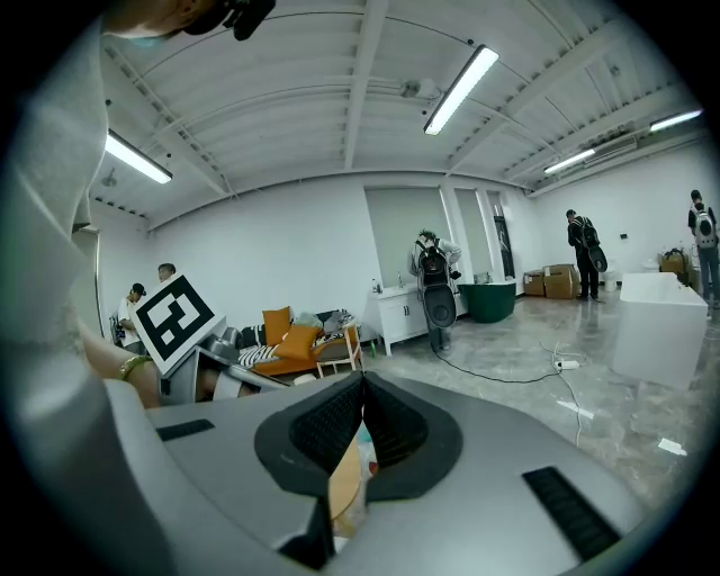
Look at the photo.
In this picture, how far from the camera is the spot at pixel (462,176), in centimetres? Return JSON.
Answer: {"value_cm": 280.8}
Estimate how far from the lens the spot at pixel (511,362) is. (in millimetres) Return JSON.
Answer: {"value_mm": 1210}
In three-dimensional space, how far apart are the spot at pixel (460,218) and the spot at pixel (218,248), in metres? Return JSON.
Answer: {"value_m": 4.146}
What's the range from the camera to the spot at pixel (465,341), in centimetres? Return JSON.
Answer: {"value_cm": 192.1}
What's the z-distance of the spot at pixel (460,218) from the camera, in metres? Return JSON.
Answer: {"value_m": 2.790}
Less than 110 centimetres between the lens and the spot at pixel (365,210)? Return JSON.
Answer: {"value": false}
